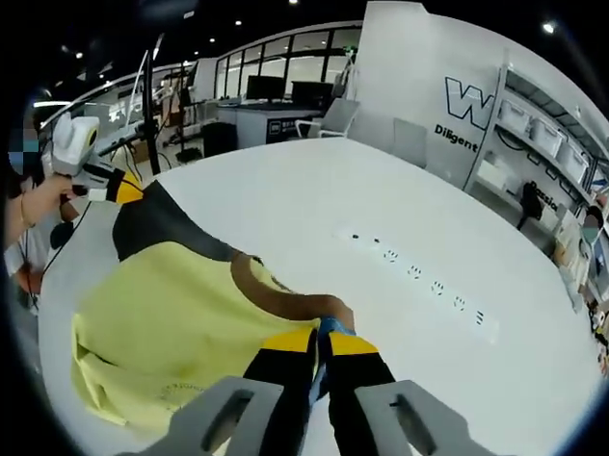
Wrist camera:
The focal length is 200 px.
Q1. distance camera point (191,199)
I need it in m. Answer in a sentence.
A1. The camera is 0.339 m from point (191,199).

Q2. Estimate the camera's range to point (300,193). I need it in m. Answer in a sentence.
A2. It's about 0.385 m away.

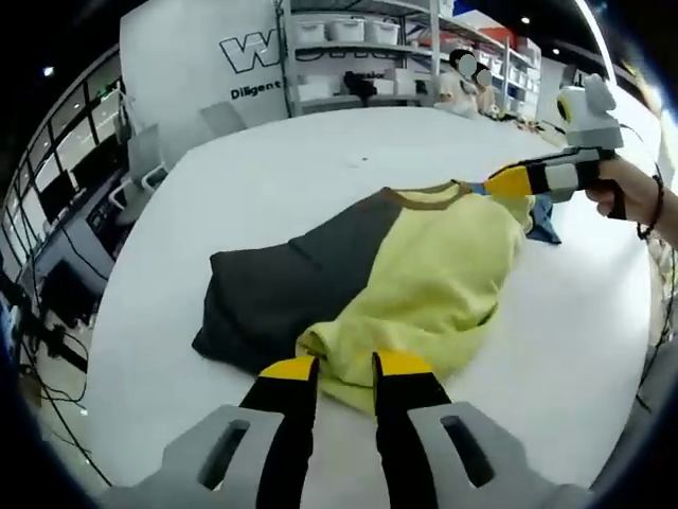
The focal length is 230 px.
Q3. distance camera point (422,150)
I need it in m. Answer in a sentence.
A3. The camera is 0.416 m from point (422,150).

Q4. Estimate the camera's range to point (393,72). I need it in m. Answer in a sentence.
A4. It's about 1.744 m away.

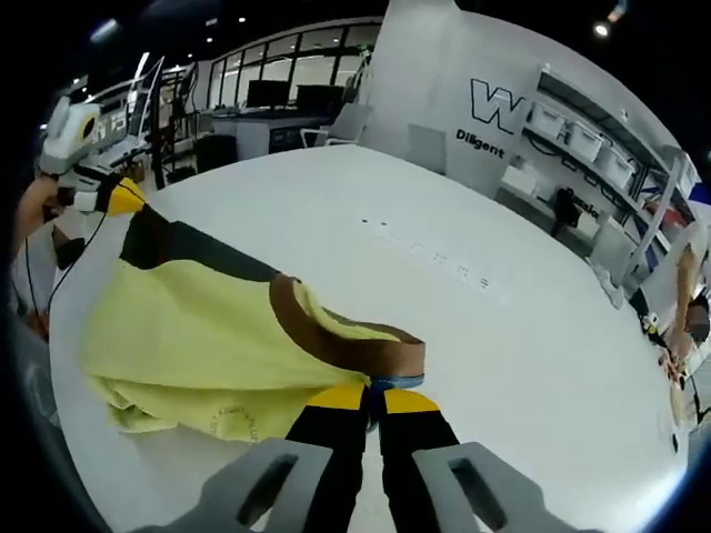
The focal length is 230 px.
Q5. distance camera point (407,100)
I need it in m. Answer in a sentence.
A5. The camera is 1.932 m from point (407,100).

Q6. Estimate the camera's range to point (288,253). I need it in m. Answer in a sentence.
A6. It's about 0.299 m away.

